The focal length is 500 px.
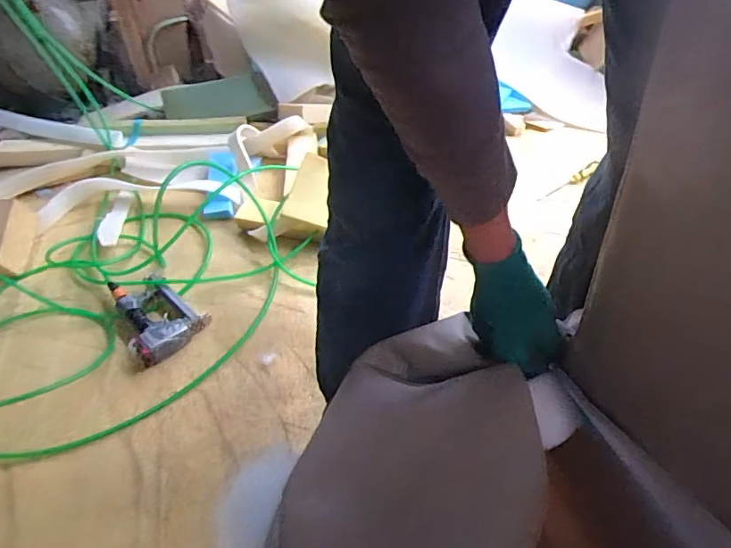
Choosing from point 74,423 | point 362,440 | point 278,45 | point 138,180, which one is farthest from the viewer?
point 278,45

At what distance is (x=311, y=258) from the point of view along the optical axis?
1102 mm

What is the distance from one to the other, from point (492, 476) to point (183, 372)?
683mm

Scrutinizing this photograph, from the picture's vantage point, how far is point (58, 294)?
1.094 meters

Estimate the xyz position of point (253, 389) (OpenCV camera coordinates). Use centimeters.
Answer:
(-19.6, 20.4, 89.8)

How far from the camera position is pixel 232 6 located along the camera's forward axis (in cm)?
151.7

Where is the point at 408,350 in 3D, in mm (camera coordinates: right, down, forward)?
(50, 87, 565)

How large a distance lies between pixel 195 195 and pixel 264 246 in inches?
10.63

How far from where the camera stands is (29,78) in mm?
1407

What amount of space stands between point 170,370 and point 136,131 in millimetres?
820

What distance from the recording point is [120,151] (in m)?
1.387

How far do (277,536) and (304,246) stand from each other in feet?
2.594

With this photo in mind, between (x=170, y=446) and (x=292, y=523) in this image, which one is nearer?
(x=292, y=523)

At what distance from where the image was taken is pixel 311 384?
89.8 centimetres

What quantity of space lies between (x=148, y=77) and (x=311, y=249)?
0.932m

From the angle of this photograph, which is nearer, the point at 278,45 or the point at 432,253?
the point at 432,253

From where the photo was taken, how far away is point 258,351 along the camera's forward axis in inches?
37.18

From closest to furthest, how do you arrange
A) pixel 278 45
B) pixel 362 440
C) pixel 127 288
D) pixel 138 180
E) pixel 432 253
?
1. pixel 362 440
2. pixel 432 253
3. pixel 127 288
4. pixel 138 180
5. pixel 278 45

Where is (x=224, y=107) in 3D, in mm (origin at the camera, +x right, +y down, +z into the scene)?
(-470, -560, 1721)

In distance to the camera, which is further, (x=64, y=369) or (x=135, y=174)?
(x=135, y=174)

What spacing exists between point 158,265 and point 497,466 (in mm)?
849

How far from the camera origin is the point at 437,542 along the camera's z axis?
1.206 feet

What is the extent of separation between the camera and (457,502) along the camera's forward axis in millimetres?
388
